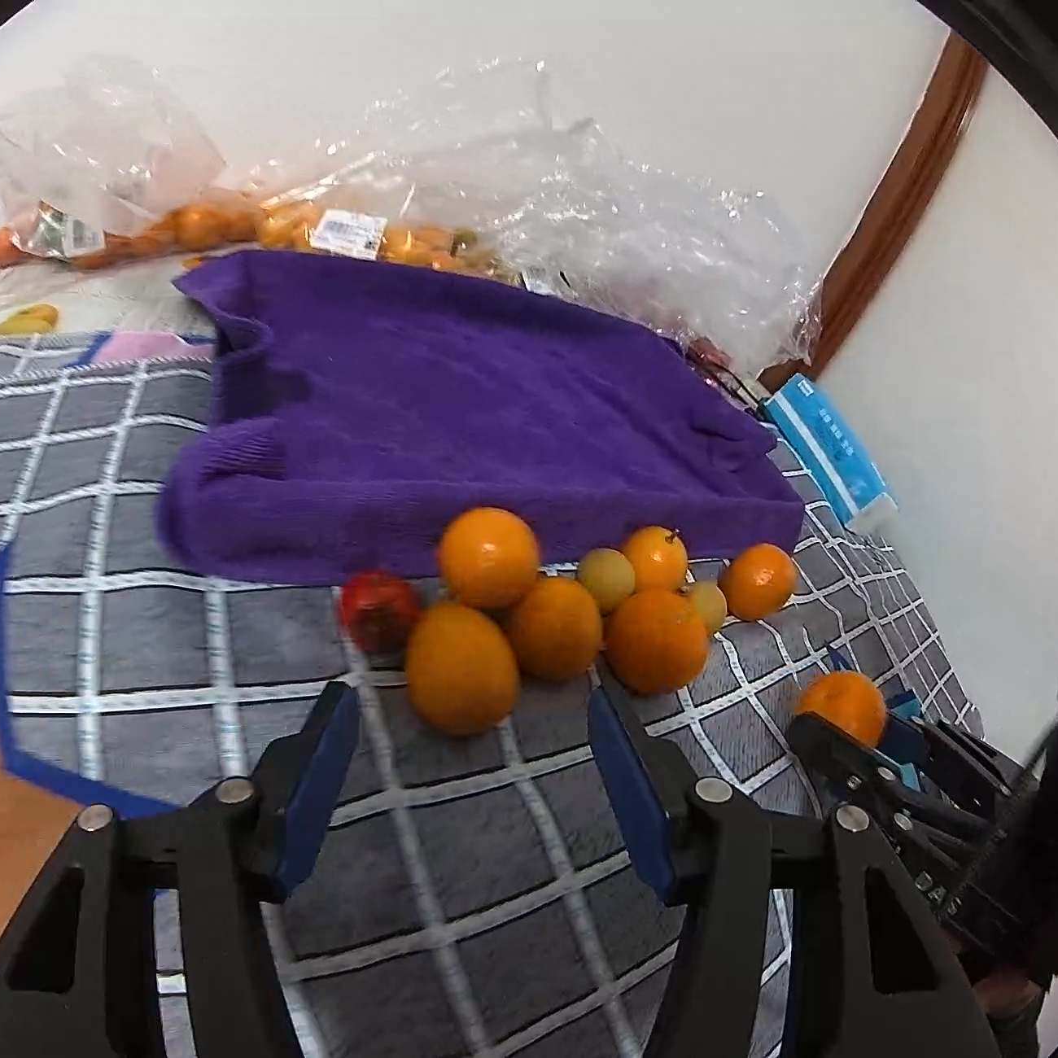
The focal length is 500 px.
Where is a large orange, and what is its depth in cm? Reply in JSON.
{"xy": [655, 644], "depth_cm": 16.6}
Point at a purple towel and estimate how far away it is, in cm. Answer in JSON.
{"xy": [384, 402], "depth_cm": 22.5}
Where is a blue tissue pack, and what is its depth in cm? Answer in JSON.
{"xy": [832, 453], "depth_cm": 37.0}
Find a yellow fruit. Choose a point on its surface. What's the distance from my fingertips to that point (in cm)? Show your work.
Where the fingertips would meet: at (473, 696), depth ≈ 13.1 cm
Yellow fruit: at (461, 670), depth ≈ 13.2 cm
Forward = object depth - fingertip depth = 13.2 - 13.1 = 0.1 cm
Right of the fingertips ≈ -0.3 cm
Down from the fingertips ≈ -0.7 cm
Total distance = sqrt(forward^2 + right^2 + down^2) = sqrt(0.1^2 + (-0.3)^2 + (-0.7)^2) = 0.8 cm
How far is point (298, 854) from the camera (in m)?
0.067
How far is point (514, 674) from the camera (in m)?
0.139
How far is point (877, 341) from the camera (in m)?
0.484
